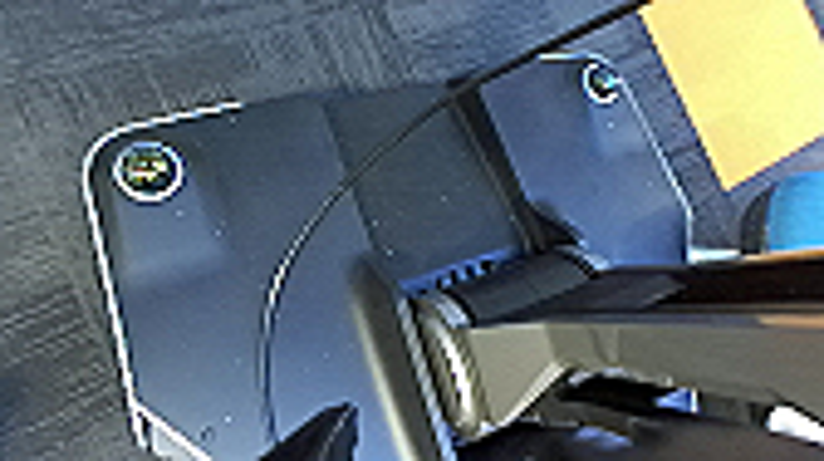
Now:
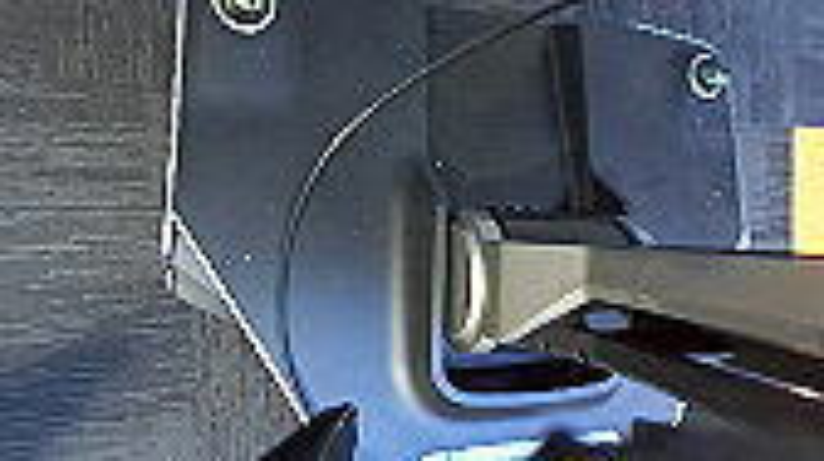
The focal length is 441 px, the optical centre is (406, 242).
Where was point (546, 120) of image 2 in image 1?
[473, 171]
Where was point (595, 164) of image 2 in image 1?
[532, 200]
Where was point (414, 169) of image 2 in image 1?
[365, 268]
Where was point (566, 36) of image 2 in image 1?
[464, 90]
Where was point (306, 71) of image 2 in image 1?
[230, 213]
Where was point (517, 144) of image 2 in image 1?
[454, 204]
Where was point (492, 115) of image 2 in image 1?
[422, 185]
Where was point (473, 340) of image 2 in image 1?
[476, 424]
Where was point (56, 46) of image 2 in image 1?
out of view
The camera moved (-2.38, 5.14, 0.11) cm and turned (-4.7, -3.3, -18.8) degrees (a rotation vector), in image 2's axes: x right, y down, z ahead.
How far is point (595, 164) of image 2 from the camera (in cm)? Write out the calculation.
Same point in image 1: (532, 200)
Lens distortion: small
Corrected for the turn = (532, 200) rotated by (4.7, 3.3, 18.8) degrees = (574, 211)
Shift in y = 211 - 164 = 47 px
Pixels from centre = 211 - 242 = -31 px
Depth = (focal length * move down - pixels from centre * move ahead) / shift = (441 * 5.14 - (-31) * 0.11) / 47 = (2266.74 - (-3.41)) / 47 = 2270.15 / 47 = 48.3 cm
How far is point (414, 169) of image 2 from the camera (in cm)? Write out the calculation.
Same point in image 1: (365, 268)
Lens distortion: small
Corrected for the turn = (365, 268) rotated by (4.7, 3.3, 18.8) degrees = (390, 222)
Shift in y = 222 - 169 = 53 px
Pixels from centre = 222 - 242 = -20 px
Depth = (focal length * move down - pixels from centre * move ahead) / shift = (441 * 5.14 - (-20) * 0.11) / 53 = (2266.74 - (-2.2)) / 53 = 2268.94 / 53 = 42.8 cm
